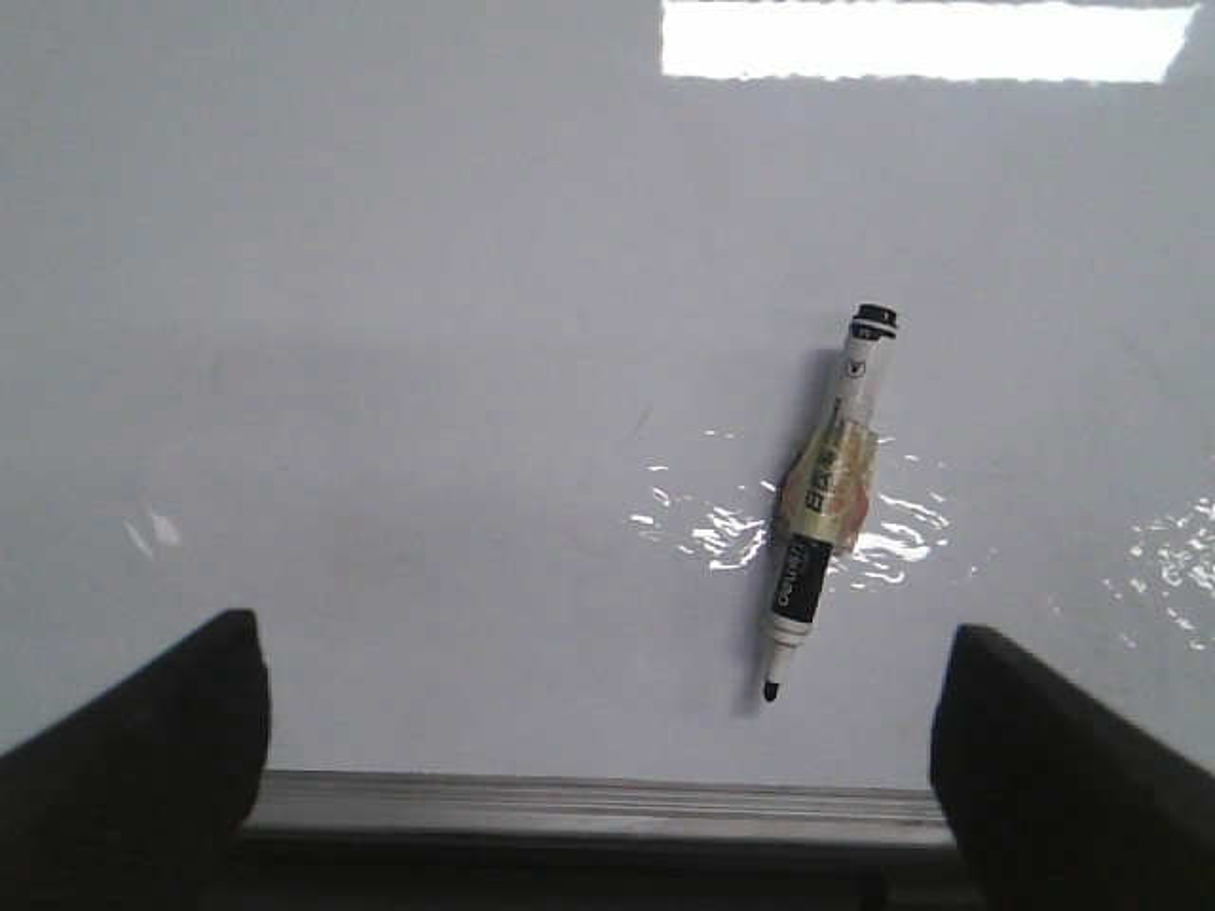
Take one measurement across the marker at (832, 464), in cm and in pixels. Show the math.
Physical size ≈ 11.2 cm
Opposite edges: (771, 627), (891, 309)
Apparent size = √((891 - 771)² + (627 - 309)²) = 340 px
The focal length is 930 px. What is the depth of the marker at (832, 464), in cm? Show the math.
Depth = focal length · physical size / apparent size = 930 · 11.2 / 340 = 30.6 cm
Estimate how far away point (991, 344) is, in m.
0.338
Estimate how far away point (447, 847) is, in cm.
32.4
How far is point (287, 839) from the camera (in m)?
0.316
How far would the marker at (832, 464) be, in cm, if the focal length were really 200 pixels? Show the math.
Depth = focal length · physical size / apparent size = 200 · 11.2 / 340 = 6.6 cm
